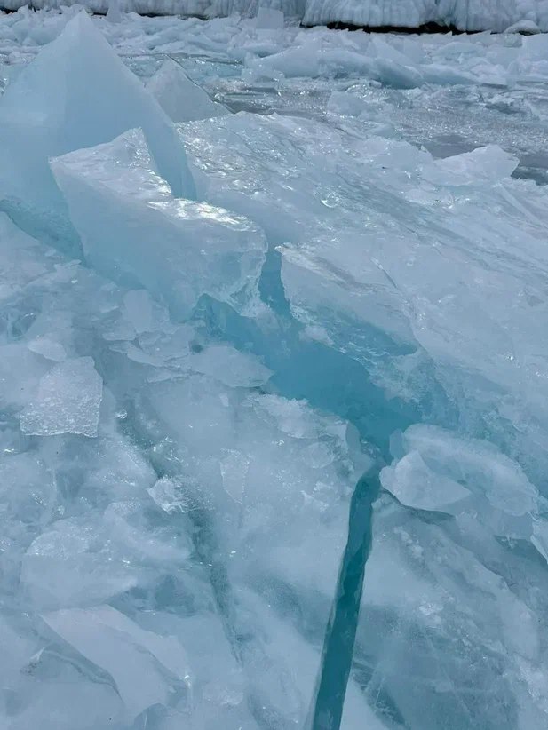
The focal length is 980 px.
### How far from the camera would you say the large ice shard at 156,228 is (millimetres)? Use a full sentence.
The large ice shard at 156,228 has a depth from the camera of 3889 mm.

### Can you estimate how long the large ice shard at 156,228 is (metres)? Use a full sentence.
The actual length of the large ice shard at 156,228 is close to 0.980 m.

